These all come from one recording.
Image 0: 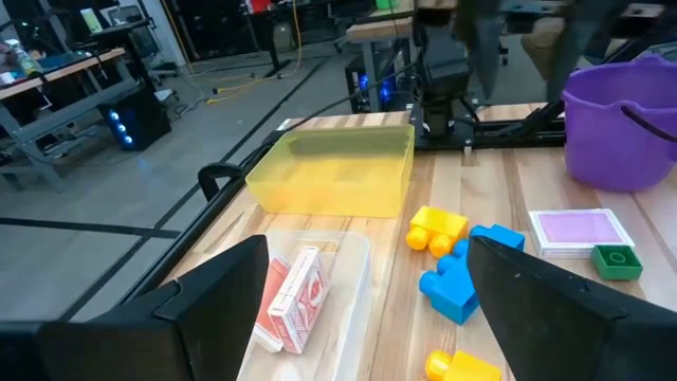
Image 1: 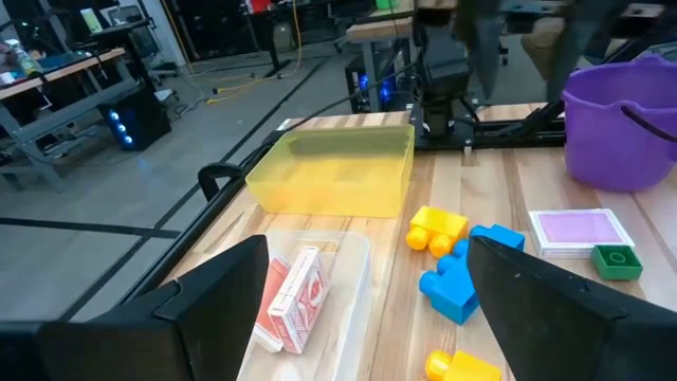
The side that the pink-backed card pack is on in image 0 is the right.
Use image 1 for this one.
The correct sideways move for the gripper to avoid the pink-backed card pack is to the left.
